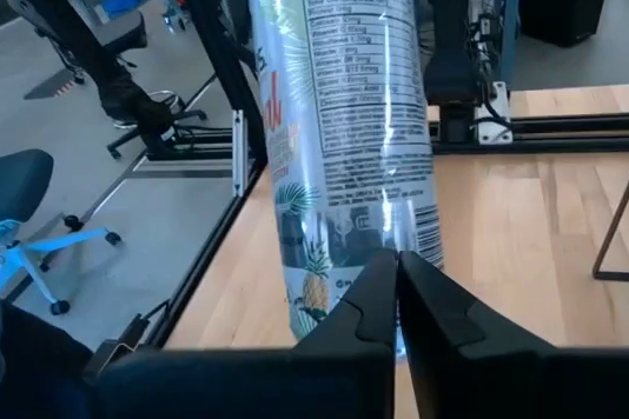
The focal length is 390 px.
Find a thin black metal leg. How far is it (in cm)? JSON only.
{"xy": [626, 277], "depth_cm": 42.9}
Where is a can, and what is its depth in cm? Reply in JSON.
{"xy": [337, 50], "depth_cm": 12.8}
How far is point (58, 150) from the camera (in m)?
2.873
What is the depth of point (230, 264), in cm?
56.5
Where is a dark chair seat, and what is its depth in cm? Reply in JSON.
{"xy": [15, 174], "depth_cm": 162.9}
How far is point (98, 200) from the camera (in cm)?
226.0
